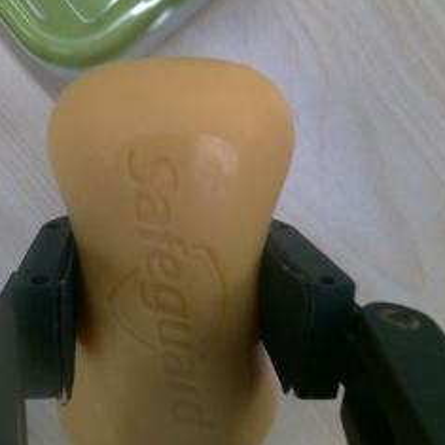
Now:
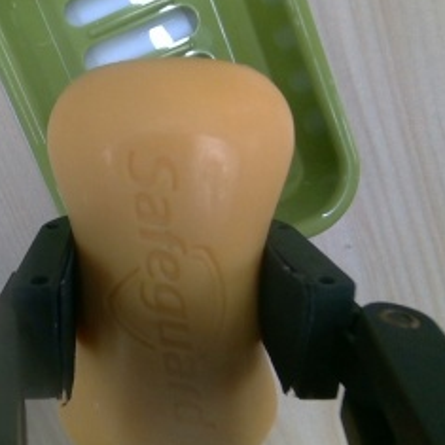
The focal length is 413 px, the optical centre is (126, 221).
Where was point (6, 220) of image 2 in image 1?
out of view
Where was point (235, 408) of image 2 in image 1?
moved
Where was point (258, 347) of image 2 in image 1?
on the gripper
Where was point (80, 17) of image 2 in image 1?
out of view
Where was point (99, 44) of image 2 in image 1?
out of view
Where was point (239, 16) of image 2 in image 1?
out of view
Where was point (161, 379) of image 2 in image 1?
moved
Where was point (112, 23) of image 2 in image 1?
out of view
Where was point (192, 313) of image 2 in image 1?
moved
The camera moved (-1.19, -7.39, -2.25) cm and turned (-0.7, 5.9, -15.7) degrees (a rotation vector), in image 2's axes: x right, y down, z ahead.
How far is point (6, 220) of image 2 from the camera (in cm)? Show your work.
Same point in image 1: out of view, so can't triangulate
Estimated depth: about 16.5 cm
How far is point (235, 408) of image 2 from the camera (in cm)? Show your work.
Same point in image 1: it moved, so can't triangulate
Estimated depth: about 7.6 cm
